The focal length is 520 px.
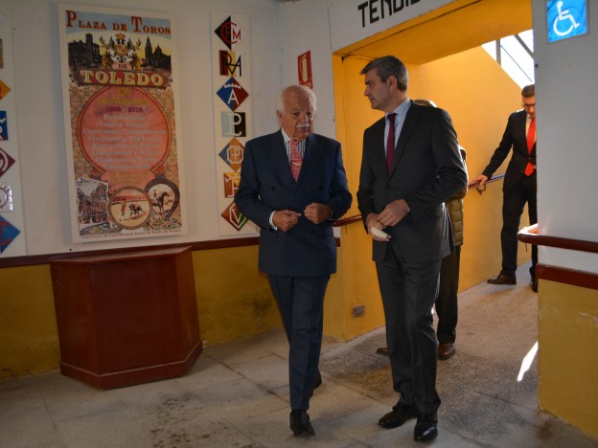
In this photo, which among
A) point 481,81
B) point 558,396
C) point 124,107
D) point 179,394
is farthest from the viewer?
point 481,81

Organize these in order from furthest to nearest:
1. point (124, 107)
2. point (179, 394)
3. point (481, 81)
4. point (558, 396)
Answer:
point (481, 81)
point (124, 107)
point (179, 394)
point (558, 396)

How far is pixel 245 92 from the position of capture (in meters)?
4.80

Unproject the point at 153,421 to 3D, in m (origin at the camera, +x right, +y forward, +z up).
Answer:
(-0.87, 3.08, -1.18)

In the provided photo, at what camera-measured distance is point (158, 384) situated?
3.73 meters

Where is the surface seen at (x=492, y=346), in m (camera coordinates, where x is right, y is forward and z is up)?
(1.45, 3.86, -0.91)

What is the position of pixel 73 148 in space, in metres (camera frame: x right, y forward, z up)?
(-1.80, 4.10, 0.60)

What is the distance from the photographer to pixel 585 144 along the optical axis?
2.51 meters

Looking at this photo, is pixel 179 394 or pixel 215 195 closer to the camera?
pixel 179 394

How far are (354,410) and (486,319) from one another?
74.0 inches

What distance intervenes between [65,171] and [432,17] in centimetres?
300

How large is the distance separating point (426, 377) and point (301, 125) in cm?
151

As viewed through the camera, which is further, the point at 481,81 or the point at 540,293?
the point at 481,81

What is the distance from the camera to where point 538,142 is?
2.73 m

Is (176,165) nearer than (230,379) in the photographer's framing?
No

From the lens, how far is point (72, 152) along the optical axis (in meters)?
4.09

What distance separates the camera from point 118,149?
4.25m

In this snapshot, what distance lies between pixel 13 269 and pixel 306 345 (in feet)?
8.35

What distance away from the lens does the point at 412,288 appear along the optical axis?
267cm

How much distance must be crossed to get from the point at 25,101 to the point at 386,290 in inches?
123

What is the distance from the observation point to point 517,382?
3239mm

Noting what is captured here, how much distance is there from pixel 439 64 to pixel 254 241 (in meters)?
2.51

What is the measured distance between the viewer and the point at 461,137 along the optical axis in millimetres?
5277
